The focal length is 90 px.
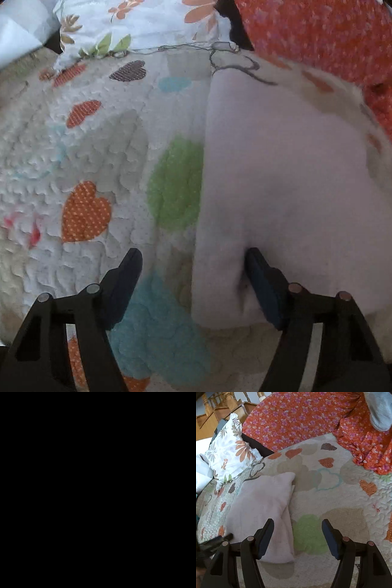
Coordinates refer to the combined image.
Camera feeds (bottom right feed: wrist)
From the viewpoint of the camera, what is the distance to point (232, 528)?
0.675 feet

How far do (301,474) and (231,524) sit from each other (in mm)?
280

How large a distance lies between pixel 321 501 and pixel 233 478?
55.1 centimetres

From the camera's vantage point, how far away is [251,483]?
0.331 meters

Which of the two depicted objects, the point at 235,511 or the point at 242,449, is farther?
the point at 242,449

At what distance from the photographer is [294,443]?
1.740 feet

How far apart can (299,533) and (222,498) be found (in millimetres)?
519

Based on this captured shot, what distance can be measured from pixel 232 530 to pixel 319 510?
0.801ft

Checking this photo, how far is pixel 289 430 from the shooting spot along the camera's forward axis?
46.6 cm

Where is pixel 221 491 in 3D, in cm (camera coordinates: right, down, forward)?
(-50.6, -0.2, 50.2)

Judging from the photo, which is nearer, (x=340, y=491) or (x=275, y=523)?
(x=275, y=523)

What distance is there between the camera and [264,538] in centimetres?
7.8

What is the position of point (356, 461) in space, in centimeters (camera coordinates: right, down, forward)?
(21.7, -10.6, 26.3)

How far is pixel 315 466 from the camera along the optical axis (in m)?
0.318

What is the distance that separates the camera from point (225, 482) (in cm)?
53.0

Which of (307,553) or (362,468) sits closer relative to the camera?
(307,553)

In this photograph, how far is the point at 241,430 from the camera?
425 mm
